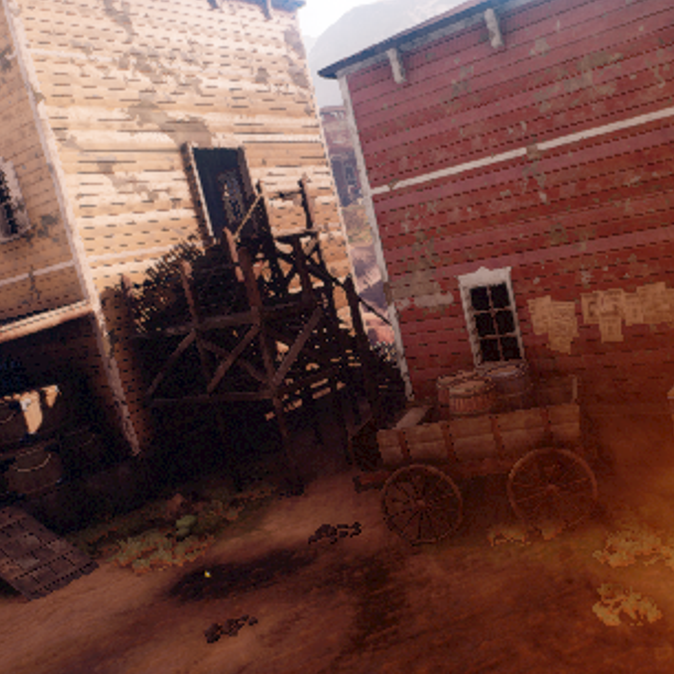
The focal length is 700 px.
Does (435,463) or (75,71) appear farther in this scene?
(75,71)

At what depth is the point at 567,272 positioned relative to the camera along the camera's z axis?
10.2m

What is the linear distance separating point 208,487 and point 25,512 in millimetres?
3300

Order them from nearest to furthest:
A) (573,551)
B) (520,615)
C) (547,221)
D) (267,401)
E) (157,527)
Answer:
(520,615) → (573,551) → (547,221) → (157,527) → (267,401)

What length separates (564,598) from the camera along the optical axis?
286 inches

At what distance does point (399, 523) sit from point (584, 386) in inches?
138

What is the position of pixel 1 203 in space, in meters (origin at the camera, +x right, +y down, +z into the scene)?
(-6.91, -2.81, 16.14)

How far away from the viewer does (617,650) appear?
242 inches

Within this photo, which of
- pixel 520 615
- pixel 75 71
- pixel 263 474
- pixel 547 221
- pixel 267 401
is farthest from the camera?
pixel 267 401

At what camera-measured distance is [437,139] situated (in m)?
11.2

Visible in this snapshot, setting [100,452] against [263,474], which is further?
[100,452]

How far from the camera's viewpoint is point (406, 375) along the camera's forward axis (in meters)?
12.6

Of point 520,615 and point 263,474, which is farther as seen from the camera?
point 263,474

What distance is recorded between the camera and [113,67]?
15.7 m

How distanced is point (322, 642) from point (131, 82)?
41.6ft

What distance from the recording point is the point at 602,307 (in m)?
9.94

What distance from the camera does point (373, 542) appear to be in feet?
33.0

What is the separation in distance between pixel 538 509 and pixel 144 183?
10929 millimetres

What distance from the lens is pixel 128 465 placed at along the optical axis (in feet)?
49.2

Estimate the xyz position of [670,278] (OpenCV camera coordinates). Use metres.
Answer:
(4.66, -0.82, 9.24)

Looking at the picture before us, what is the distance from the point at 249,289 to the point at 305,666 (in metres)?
6.86

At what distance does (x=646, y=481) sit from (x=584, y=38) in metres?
6.29

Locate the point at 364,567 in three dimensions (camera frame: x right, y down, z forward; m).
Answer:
(0.42, 3.05, 9.37)
